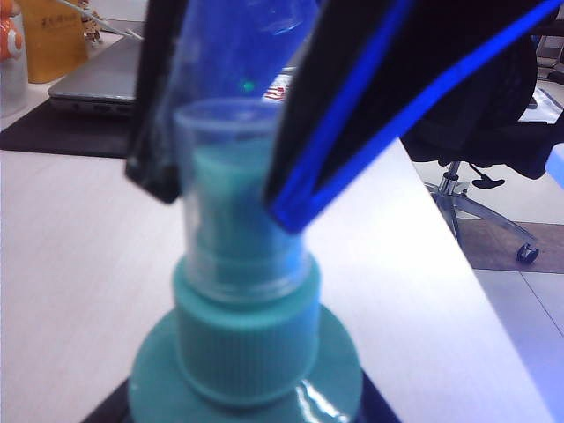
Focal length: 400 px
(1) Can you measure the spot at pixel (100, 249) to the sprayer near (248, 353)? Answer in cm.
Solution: 16.9
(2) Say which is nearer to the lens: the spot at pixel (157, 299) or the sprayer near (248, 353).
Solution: sprayer near (248, 353)
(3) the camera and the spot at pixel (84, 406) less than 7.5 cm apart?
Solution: Nope.
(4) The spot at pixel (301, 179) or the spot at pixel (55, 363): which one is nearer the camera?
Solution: spot at pixel (301, 179)
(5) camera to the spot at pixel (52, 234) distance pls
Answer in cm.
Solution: 21.5
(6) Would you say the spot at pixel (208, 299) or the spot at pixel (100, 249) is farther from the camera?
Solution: spot at pixel (100, 249)
